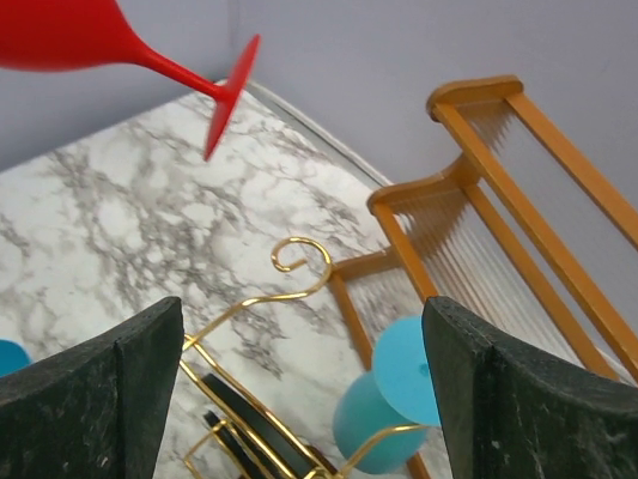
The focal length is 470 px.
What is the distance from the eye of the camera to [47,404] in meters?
0.073

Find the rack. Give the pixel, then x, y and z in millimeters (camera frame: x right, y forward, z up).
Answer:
(265,412), at (-32, 275, -102)

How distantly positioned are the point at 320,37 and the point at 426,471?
0.651m

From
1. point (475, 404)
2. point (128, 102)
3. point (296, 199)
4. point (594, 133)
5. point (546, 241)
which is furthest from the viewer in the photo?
point (128, 102)

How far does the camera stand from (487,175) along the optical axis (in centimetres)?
40.5

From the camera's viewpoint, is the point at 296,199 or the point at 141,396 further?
the point at 296,199

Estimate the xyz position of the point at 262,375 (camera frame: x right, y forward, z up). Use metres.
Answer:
(-0.069, 0.580, -0.168)

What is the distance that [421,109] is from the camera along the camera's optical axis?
2.260ft

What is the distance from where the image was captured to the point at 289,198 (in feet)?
2.514

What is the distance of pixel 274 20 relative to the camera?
32.98 inches

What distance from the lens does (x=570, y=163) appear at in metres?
0.426

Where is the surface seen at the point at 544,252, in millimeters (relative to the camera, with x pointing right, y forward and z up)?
(174, 361, -10)

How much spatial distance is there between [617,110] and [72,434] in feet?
1.865

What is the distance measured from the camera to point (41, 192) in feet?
2.398

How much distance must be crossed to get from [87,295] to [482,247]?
51.8 centimetres

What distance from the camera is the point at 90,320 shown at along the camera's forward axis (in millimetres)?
606

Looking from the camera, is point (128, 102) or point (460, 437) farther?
point (128, 102)

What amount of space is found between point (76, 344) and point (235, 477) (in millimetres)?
259
